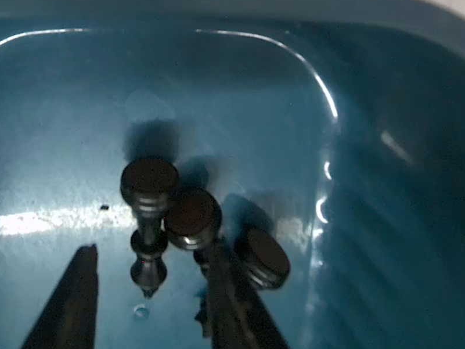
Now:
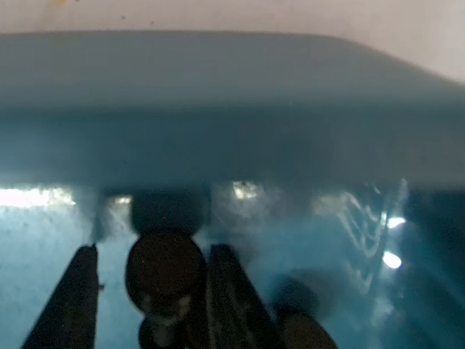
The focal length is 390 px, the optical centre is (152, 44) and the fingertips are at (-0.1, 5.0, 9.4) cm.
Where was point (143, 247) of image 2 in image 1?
[134, 165]
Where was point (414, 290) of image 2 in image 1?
[339, 205]
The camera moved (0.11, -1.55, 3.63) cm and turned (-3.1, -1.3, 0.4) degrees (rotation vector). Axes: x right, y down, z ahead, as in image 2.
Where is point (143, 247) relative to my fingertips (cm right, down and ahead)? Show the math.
Same point in image 1: (134, 165)
Lens distortion: small
With the camera's turn undone = (134, 165) rotated by (3.1, 1.3, -0.4) degrees = (144, 142)
Parallax in y = 142 - 247 = -105 px
Pixels from centre = 142 - 44 = 98 px
Depth = (focal length * move down - pixels from centre * move ahead) / parallax = (390 * (-1.55) - 98 * 3.63) / (-105) = (-604.5 - 355.74) / (-105) = -960.24 / (-105) = 9.1 cm
Right of the camera: about -0.2 cm
Down from the camera: about 4.4 cm
From the fingertips = (right, down, depth) - fingertips = (-0.2, 4.4, 9.1) - (-0.1, 5.0, 9.4) = (-0.1, -0.6, -0.3) cm
Between the fingers? yes
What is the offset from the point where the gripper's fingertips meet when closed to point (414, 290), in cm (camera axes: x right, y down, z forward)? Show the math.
Same point in image 1: (339, 205)
Lens distortion: small
With the camera's turn undone = (339, 205) rotated by (3.1, 1.3, -0.4) degrees = (347, 181)
Parallax in y = 181 - 290 = -109 px
Pixels from centre = 181 - 44 = 137 px
Depth = (focal length * move down - pixels from centre * move ahead) / parallax = (390 * (-1.55) - 137 * 3.63) / (-109) = (-604.5 - 497.31) / (-109) = -1101.81 / (-109) = 10.1 cm
Right of the camera: about 6.8 cm
Down from the camera: about 5.9 cm
From the fingertips = (right, down, depth) - fingertips = (6.8, 5.9, 10.1) - (-0.1, 5.0, 9.4) = (6.9, 0.9, 0.7) cm
Between the fingers? no
